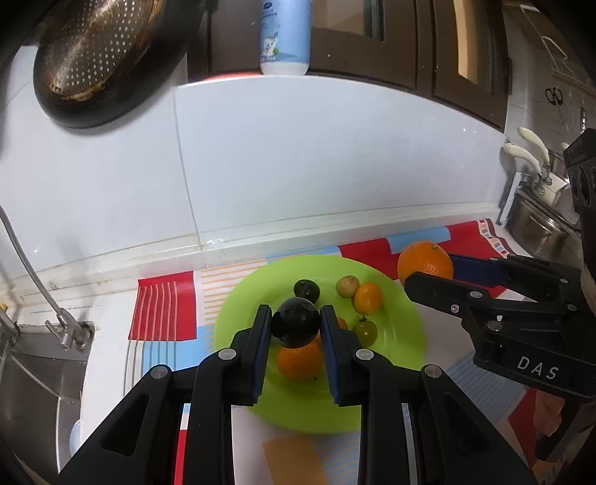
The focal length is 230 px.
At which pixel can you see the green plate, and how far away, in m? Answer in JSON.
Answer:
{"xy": [402, 347], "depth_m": 0.201}

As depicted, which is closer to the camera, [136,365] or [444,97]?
[136,365]

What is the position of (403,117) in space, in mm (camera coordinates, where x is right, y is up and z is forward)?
(149, 186, 250)

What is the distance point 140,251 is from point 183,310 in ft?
0.35

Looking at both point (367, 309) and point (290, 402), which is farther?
point (367, 309)

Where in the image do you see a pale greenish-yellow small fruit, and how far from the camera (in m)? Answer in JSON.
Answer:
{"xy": [347, 286], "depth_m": 0.254}

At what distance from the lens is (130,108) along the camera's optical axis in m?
0.15

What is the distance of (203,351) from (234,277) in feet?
0.34

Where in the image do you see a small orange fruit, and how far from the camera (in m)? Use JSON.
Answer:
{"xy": [368, 297], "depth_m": 0.236}

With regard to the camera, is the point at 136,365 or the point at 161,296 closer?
the point at 136,365

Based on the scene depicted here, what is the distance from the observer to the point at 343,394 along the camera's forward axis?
0.210ft

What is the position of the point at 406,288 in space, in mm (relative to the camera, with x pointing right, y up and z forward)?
(68, -22, 126)

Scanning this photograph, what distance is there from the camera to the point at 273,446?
139 millimetres

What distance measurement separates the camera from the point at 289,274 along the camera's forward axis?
284 mm

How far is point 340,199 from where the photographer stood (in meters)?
0.31

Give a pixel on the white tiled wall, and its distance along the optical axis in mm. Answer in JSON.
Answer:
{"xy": [298, 160], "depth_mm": 258}

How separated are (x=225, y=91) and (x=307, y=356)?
26.4 centimetres

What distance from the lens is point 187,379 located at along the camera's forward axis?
2.68 inches

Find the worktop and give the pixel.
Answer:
(108, 358)

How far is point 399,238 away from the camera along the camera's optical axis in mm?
349

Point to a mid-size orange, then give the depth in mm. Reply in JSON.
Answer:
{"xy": [298, 363], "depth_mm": 171}

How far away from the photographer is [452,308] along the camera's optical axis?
95 mm

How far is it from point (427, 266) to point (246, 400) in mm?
122
